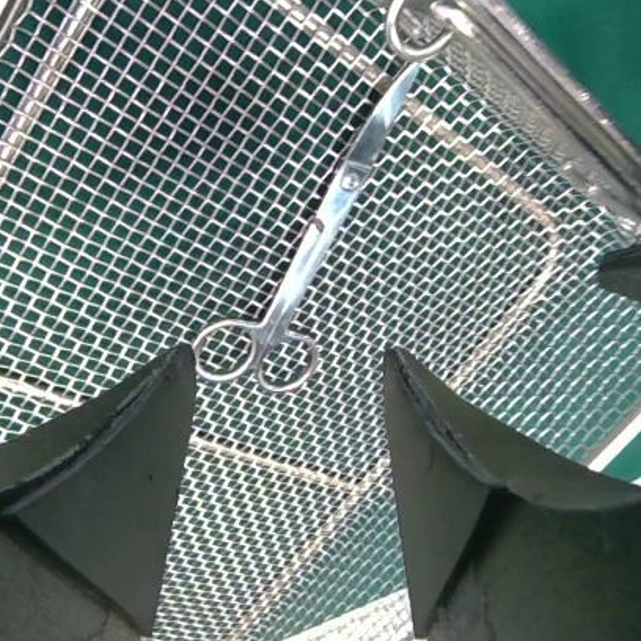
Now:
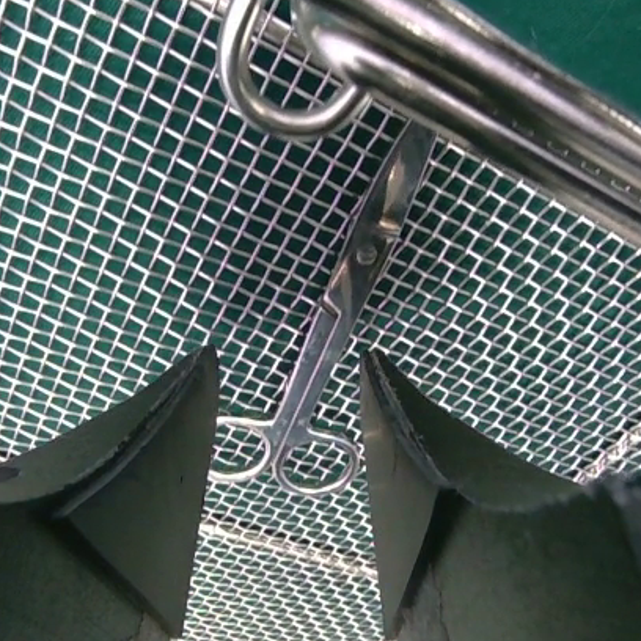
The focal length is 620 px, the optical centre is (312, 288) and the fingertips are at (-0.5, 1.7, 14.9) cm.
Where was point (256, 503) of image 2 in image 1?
[232, 407]
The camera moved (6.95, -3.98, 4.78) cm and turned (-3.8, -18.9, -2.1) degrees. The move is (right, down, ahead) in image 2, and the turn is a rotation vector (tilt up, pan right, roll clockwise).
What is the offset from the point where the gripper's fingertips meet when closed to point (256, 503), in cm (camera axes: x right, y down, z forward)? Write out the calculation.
In image 1: (232, 407)
Lens distortion: small
Corrected for the turn = (232, 407) rotated by (3.8, 18.9, 2.1) degrees = (435, 366)
Disparity in x = 435 − 256 = 179 px
Pixels from centre = 435 − 312 = 123 px
Depth = (focal length × move right − pixels from centre × move ahead) / disparity = (620 × 6.95 − 123 × 4.78) / 179 = (4309 − 587.94) / 179 = 3721.06 / 179 = 20.8 cm
Right of the camera = (x − centre x) × depth / focal length = (256 − 312) × 20.8 / 620 = -1.9 cm
Down from the camera = (y − centre y) × depth / focal length = (503 − 288) × 20.8 / 620 = 7.2 cm
Offset = (right, down, depth) − fingertips = (-1.9, 7.2, 20.8) − (-0.5, 1.7, 14.9) = (-1.4, 5.5, 5.9) cm
Is that point where the fingertips would close? no
